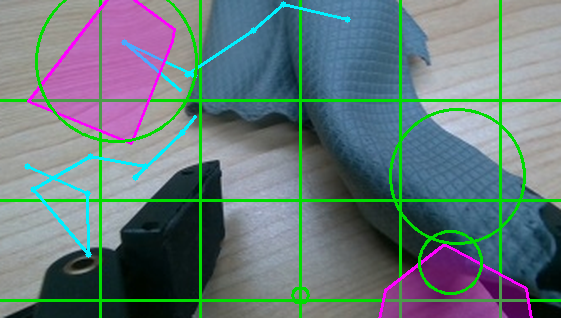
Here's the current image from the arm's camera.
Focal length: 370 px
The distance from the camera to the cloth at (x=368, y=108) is 3.7 inches.
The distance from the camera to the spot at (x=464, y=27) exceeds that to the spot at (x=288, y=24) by 1.7 inches.
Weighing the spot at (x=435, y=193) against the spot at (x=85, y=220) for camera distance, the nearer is the spot at (x=435, y=193).
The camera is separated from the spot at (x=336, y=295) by 3.8 inches.
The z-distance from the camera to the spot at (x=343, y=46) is 3.7 inches.
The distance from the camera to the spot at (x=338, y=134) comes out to 3.4 inches.
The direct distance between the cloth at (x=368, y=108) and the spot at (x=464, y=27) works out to 3.4 inches.
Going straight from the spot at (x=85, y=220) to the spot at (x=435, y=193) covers 3.9 inches.
